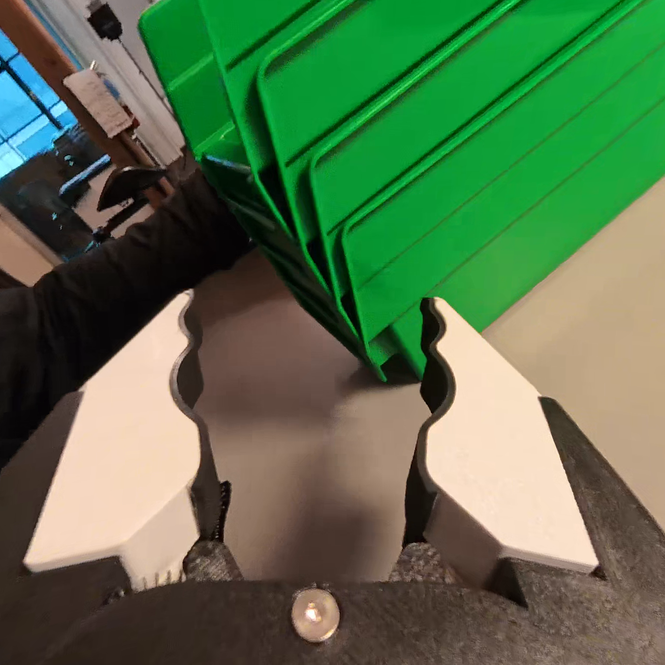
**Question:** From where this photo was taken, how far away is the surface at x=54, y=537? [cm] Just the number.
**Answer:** 6.0

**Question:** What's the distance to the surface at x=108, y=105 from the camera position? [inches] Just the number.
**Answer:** 88.2

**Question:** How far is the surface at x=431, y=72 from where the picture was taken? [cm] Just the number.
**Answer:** 12.8

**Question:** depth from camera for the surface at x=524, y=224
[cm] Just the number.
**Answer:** 18.6

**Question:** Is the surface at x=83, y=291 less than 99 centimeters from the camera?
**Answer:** yes

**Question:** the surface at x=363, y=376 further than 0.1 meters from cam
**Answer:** yes

